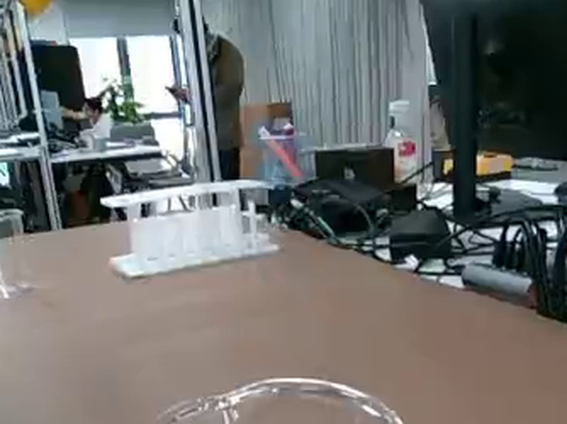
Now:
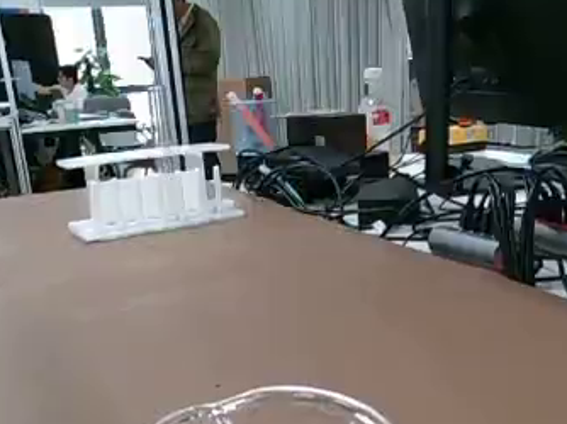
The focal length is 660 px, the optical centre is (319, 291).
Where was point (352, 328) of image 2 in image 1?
[394, 366]
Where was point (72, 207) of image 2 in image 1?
[110, 242]
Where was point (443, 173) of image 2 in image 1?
[471, 206]
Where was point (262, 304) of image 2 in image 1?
[304, 341]
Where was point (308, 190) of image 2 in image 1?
[339, 224]
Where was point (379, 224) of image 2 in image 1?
[411, 259]
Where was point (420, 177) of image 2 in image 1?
[448, 209]
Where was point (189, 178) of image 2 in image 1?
[225, 214]
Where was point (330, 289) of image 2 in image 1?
[369, 326]
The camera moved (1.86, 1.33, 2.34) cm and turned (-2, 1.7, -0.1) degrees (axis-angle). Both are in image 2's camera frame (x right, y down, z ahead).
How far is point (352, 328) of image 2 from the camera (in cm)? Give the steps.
Same point in image 1: (394, 366)
Lens distortion: small
Corrected for the turn = (394, 366) rotated by (2, -1.7, 0.1) degrees = (374, 343)
Parallax in x = 374 - 352 = 22 px
Pixels from centre = 374 - 319 = 55 px
Depth = (focal length * move right - pixels from centre * move ahead) / parallax = (660 * 1.86 - 55 * 2.34) / 22 = (1227.6 - 128.7) / 22 = 1098.9 / 22 = 50.0 cm
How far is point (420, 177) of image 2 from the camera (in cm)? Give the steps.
Same point in image 1: (448, 209)
Lens distortion: small
Corrected for the turn = (448, 209) rotated by (2, -1.7, 0.1) degrees = (429, 186)
Parallax in x = 429 - 420 = 9 px, too small to triangulate
Estimated depth: about 115.3 cm
